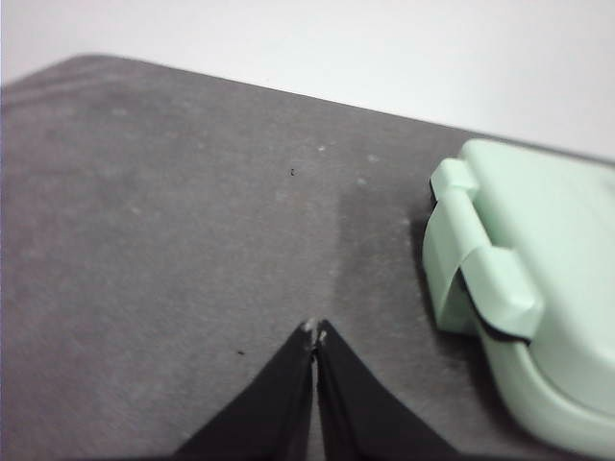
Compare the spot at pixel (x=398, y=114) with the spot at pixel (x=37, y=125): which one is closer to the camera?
the spot at pixel (x=37, y=125)
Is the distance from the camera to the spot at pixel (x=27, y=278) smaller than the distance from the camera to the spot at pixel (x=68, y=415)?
no
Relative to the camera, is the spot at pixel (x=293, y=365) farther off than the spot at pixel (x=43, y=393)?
no
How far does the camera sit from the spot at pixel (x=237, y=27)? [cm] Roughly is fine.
65 cm
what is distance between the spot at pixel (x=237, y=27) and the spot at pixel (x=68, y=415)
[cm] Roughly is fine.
58 cm
